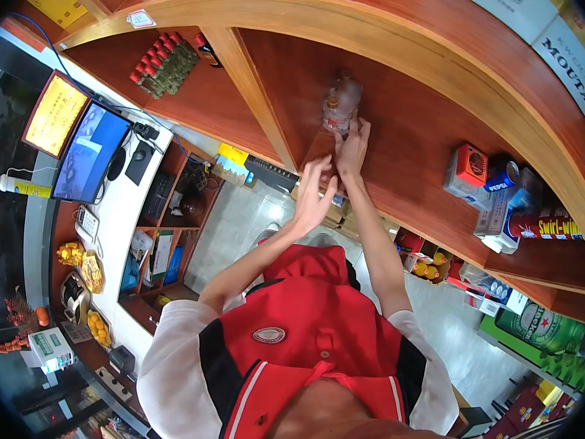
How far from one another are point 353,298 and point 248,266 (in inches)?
8.70

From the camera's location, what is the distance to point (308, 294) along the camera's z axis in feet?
1.247

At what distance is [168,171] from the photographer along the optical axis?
103.3 centimetres

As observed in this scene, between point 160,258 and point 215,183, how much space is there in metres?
0.681

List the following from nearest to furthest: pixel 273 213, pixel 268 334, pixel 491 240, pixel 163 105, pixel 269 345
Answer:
pixel 269 345, pixel 268 334, pixel 491 240, pixel 163 105, pixel 273 213

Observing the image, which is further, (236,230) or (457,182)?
(236,230)

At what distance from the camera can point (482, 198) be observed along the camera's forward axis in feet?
1.434

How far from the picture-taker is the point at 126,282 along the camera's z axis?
94.8 cm

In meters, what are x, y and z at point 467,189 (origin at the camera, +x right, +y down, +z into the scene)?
(0.448, -0.070, 0.445)

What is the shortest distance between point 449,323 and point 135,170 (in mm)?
2429

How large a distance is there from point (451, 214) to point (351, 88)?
0.418 meters

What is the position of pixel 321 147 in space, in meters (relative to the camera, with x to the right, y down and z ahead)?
(0.076, -0.189, 0.570)

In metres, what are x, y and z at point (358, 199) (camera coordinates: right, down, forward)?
(0.141, -0.042, 0.467)

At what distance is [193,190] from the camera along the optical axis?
156.2 cm

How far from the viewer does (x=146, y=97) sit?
622 mm

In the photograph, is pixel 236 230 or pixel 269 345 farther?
pixel 236 230

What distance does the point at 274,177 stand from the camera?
1124 mm

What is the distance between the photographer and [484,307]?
1.188 m

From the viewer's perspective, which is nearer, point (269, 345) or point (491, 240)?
point (269, 345)

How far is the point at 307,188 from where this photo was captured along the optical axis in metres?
0.435

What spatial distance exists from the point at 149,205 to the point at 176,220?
0.551 meters

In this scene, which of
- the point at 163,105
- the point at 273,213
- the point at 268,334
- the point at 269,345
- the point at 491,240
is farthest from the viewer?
the point at 273,213

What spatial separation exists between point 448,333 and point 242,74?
2147 millimetres
